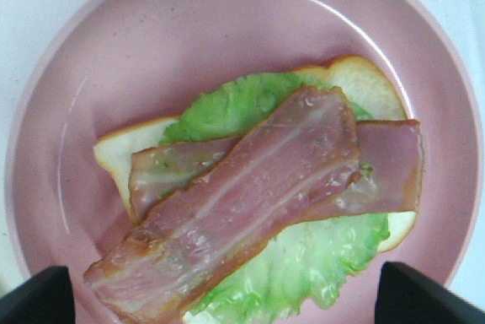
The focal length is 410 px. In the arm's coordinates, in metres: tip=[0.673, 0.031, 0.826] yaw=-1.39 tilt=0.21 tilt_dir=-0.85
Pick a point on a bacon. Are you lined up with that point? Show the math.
Bacon: at (296, 160)
Spot straight below the gripper: (199, 226)
Gap right in the picture: about 0.042 m
Gap up in the picture: about 0.027 m
Picture right, in the arm's axes = (cos(yaw), sin(yaw)) = (cos(-1.39), sin(-1.39)) = (0.180, -0.984)
Picture up, in the arm's axes = (-sin(yaw), cos(yaw)) = (0.984, 0.180)
Move = gap right * picture right + gap up * picture up = 0.042 * (0.180, -0.984) + 0.027 * (0.984, 0.180) = (0.034, -0.036) m
New position = tip + move = (0.673, 0.031) + (0.034, -0.036) = (0.707, -0.005) m
Distance to move = sqrt(0.034^2 + (-0.036)^2) = 0.050 m
Lined up (within 0.02 m)? 0.050 >= 0.02, so no
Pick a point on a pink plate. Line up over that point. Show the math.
Pink plate: at (128, 62)
Spot straight below the gripper: (199, 226)
Gap right in the picture: about -0.027 m
Gap up in the picture: about 0.065 m
Picture right, in the arm's axes = (cos(yaw), sin(yaw)) = (cos(-1.39), sin(-1.39)) = (0.180, -0.984)
Picture up, in the arm's axes = (-sin(yaw), cos(yaw)) = (0.984, 0.180)
Move = gap right * picture right + gap up * picture up = -0.027 * (0.180, -0.984) + 0.065 * (0.984, 0.180) = (0.059, 0.038) m
New position = tip + move = (0.673, 0.031) + (0.059, 0.038) = (0.732, 0.069) m
Distance to move = sqrt(0.059^2 + 0.038^2) = 0.070 m
Lined up before moving (within 0.02 m)? 0.070 >= 0.02, so no
